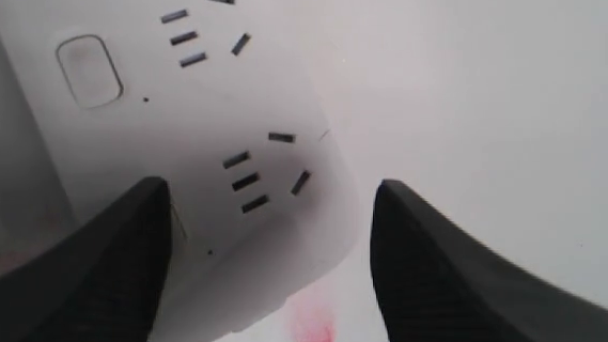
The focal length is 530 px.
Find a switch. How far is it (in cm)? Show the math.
Position in the image: (90, 71)
Opposite edges: (75, 39), (103, 105)
Size in pixels = √((103 - 75)² + (105 - 39)²) = 72 px
Physical size ≈ 1.8 cm
Distance from the camera = focal length × physical size / size in pixels = 530 × 1.8 / 72 = 13.2 cm
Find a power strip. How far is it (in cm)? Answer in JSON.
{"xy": [246, 130], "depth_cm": 14.3}
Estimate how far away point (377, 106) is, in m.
0.196
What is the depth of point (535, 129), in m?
0.219
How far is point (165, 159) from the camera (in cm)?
13.5
